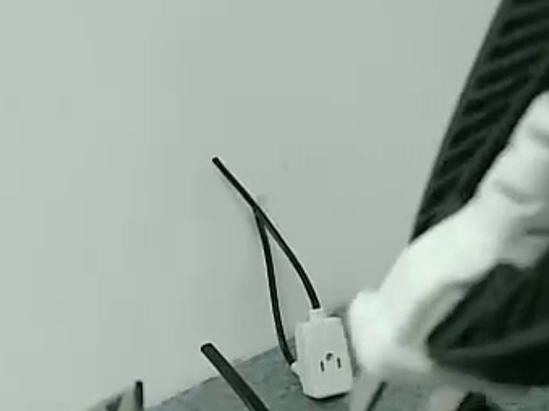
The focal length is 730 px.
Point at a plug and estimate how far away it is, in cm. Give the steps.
Pixel: (321, 366)
Opposite edges: (311, 311), (328, 397)
Size in pixels = √((328 − 311)² + (397 − 311)²) = 88 px
True size ≈ 5.7 cm
Depth = focal length × true size ÷ size in pixels = 730 × 5.7 ÷ 88 = 47.3 cm
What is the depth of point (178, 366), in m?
0.551
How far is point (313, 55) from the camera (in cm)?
53.8
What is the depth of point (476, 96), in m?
0.103
